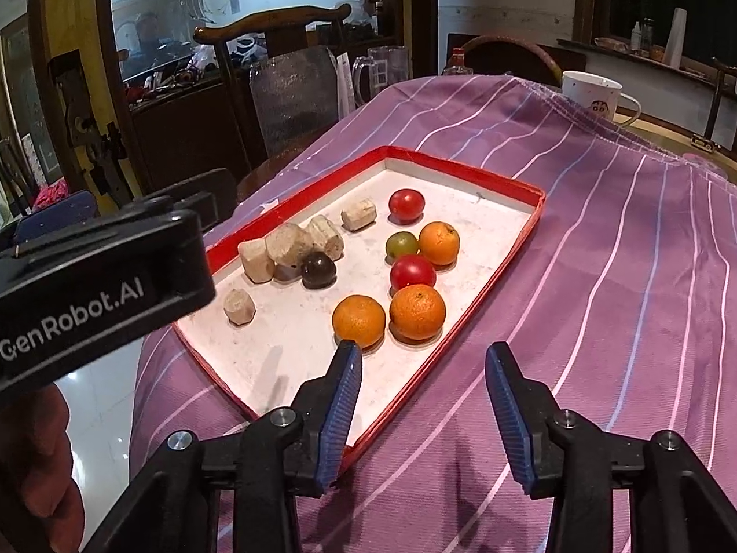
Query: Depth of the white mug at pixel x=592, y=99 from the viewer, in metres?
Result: It's 0.467 metres away.
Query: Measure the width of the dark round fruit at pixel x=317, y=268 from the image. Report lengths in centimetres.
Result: I'd estimate 2.8 centimetres.
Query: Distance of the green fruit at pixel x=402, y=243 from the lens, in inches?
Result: That's 11.0 inches.
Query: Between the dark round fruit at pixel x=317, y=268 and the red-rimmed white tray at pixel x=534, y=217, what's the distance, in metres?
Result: Approximately 0.181 metres.
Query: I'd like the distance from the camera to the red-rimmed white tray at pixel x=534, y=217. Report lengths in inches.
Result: Looks like 11.4 inches.
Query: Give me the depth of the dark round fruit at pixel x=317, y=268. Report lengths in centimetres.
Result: It's 26.1 centimetres away.
